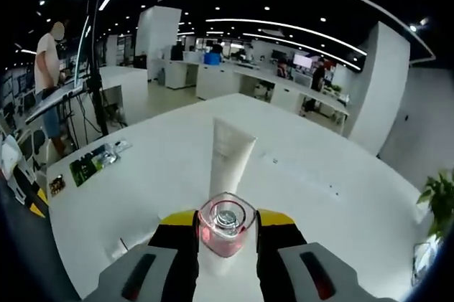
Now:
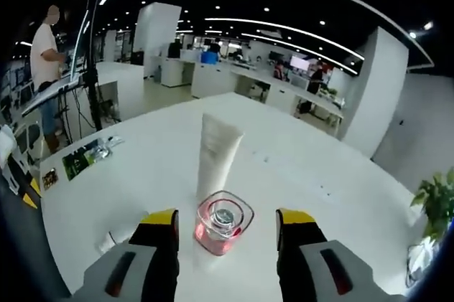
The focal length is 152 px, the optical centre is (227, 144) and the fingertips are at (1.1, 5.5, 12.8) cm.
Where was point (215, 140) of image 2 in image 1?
[227, 145]
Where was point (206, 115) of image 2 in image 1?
[216, 120]
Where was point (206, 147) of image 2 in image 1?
[218, 152]
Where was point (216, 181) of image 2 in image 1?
[228, 184]
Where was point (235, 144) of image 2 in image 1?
[248, 149]
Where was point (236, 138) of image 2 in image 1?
[249, 143]
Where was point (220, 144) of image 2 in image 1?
[232, 149]
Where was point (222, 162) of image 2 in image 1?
[234, 166]
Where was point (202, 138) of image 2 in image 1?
[214, 144]
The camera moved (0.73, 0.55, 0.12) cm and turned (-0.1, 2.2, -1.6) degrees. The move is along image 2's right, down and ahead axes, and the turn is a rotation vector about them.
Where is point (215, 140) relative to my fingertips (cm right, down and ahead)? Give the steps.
Match in image 1: (227, 145)
Lens distortion: small
Without the rotation = (227, 145) rotated by (0.1, -2.2, 1.6) degrees = (221, 145)
Shift in x = 221 - 215 = 6 px, too small to triangulate
Depth by eye: about 19.0 cm
Right of the camera = (x - centre x) * depth / focal length = (215 - 227) * 19.0 / 152 = -1.5 cm
Down from the camera = (y - centre y) * depth / focal length = (140 - 144) * 19.0 / 152 = -0.5 cm
Offset = (right, down, depth) - fingertips = (-1.5, -0.5, 19.0) - (1.1, 5.5, 12.8) = (-2.6, -6.0, 6.2) cm
Between the fingers? no
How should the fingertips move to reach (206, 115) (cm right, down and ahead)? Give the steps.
Match in image 1: (216, 120)
Lens distortion: small
Without the rotation = (216, 120) rotated by (0.1, -2.2, 1.6) degrees = (211, 119)
Shift in x = 211 - 206 = 5 px, too small to triangulate
Depth by eye: about 18.8 cm
Right of the camera = (x - centre x) * depth / focal length = (206 - 227) * 18.8 / 152 = -2.6 cm
Down from the camera = (y - centre y) * depth / focal length = (115 - 144) * 18.8 / 152 = -3.6 cm
Offset = (right, down, depth) - fingertips = (-2.6, -3.6, 18.8) - (1.1, 5.5, 12.8) = (-3.7, -9.1, 6.0) cm
Between the fingers? no
